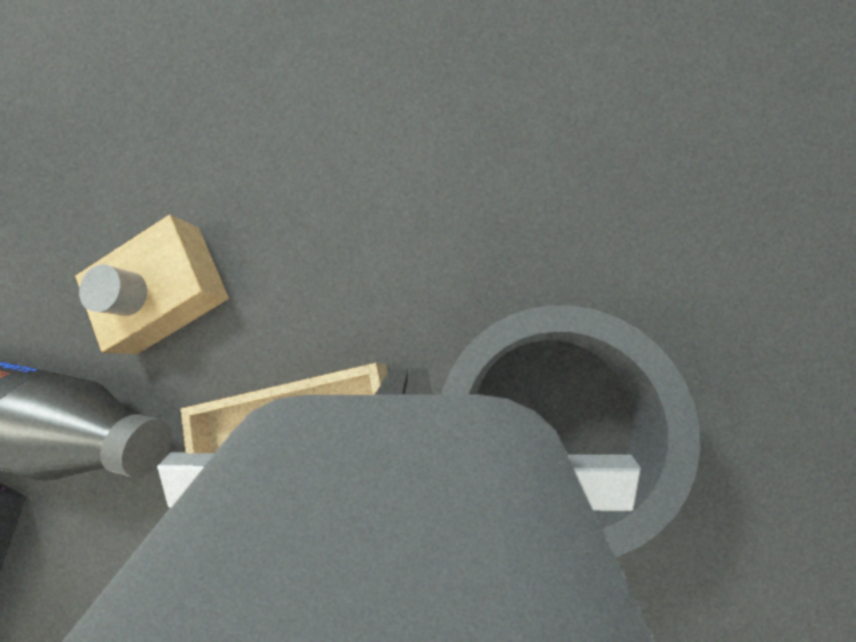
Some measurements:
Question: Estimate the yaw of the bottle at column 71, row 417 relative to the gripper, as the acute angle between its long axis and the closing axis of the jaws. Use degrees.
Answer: 9

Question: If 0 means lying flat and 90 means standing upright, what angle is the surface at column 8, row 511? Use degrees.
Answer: 90

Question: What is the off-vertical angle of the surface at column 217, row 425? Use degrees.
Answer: 90

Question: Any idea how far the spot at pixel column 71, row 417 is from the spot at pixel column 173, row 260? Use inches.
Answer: 3.7

